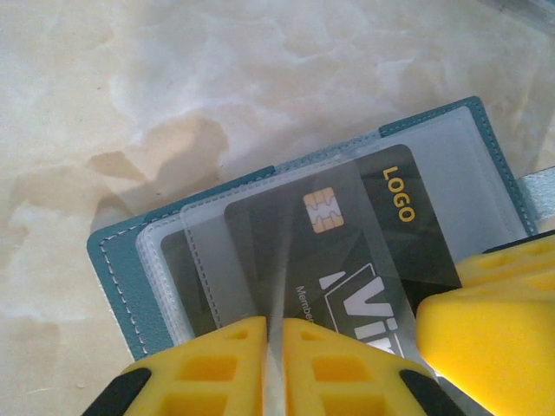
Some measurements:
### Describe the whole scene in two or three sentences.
A teal card holder with clear plastic sleeves lies open on a pale beige surface, with dark cards inside it. Yellow gripper fingers reach in from the bottom of the view, and another yellow piece is at the lower right.

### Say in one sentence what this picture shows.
Yellow gripper fingers are close to a teal card holder that has dark cards in its clear sleeves.

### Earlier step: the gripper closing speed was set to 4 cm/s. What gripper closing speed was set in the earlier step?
4 cm/s

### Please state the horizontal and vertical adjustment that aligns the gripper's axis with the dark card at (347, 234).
21 millimeters right, then 21 millimeters up

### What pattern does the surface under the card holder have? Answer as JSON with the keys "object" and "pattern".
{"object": "surface", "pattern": "marbled"}

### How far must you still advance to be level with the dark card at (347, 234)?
approx. 19 millimeters

